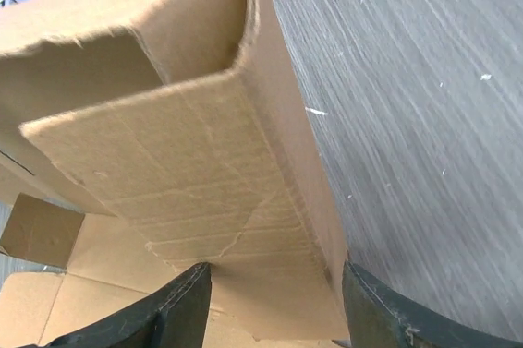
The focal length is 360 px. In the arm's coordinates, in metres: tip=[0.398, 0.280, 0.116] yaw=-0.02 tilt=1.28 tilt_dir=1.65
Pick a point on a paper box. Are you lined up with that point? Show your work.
Paper box: pixel (164, 104)
Going straight down, the gripper lands at: (273, 268)
Gap right in the image ≈ 0.002 m
Gap up in the image ≈ 0.016 m
Image right, in the arm's axes = (cos(yaw), sin(yaw)) = (cos(-0.02), sin(-0.02)) = (1.000, -0.020)
Image up, in the arm's axes = (-sin(yaw), cos(yaw)) = (0.020, 1.000)
Move = gap right × image right + gap up × image up = 0.002 × (1.000, -0.020) + 0.016 × (0.020, 1.000) = (0.002, 0.016) m
Target = tip + move = (0.398, 0.280) + (0.002, 0.016) = (0.400, 0.296) m
Length of the move = √(0.002² + 0.016²) = 0.016 m
Lined up (within 0.02 m)? 0.016 < 0.02, so yes
